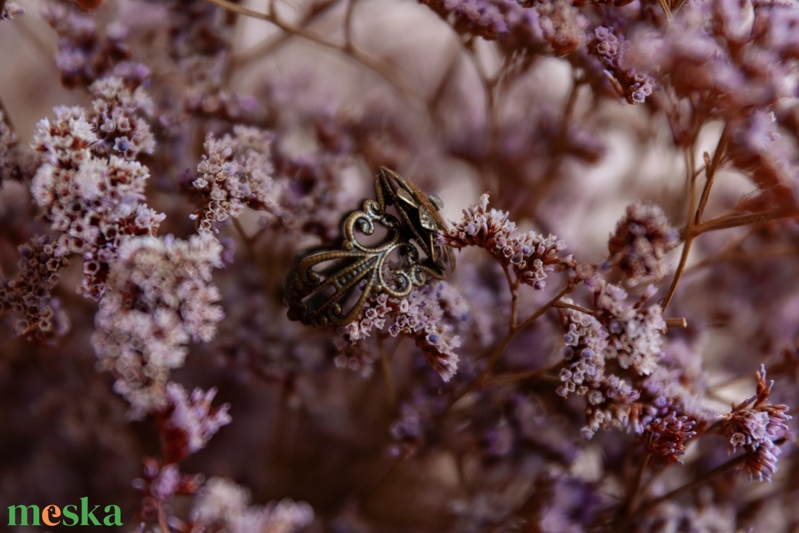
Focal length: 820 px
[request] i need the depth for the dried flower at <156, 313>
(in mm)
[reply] ~98 millimeters
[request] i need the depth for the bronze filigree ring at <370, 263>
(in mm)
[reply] ~110 millimeters
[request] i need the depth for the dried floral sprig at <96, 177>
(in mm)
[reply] ~100 millimeters
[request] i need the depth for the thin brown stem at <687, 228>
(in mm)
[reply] ~107 millimeters
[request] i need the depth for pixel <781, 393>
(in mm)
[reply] ~137 millimeters
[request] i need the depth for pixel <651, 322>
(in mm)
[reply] ~103 millimeters
